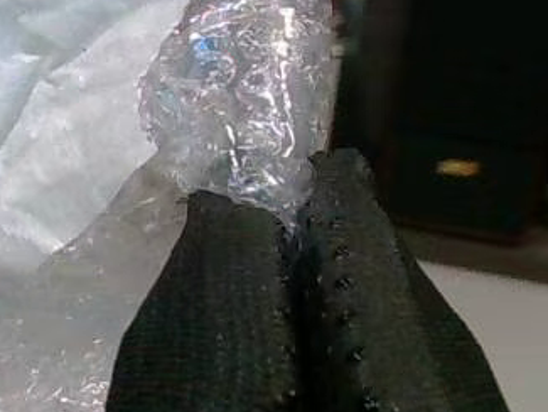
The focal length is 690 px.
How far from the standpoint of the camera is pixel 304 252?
7.8 cm

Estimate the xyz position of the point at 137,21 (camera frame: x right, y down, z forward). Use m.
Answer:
(-0.022, -0.030, 0.107)

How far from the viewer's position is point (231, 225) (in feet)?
0.245

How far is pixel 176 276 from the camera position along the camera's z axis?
0.070 m

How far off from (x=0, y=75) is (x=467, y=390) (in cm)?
8.8

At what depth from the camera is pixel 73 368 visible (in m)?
0.110

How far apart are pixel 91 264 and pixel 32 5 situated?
0.044 m

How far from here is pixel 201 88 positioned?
9.8 cm

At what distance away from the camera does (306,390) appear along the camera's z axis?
0.069 m

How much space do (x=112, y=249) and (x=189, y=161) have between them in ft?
0.065

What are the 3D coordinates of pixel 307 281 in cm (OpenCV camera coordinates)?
(0.3, 0.8, 7.4)

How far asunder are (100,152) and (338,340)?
5.3 centimetres

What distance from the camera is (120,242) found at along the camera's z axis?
10.2cm

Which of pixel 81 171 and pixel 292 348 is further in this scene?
pixel 81 171

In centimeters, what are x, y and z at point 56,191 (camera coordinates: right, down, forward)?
(-3.4, -0.2, 10.5)

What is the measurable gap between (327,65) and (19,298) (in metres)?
0.062

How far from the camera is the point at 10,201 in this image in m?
0.108

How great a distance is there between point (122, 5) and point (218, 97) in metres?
0.027

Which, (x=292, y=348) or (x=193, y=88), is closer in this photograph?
(x=292, y=348)

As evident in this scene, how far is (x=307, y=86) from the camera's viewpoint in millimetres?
98
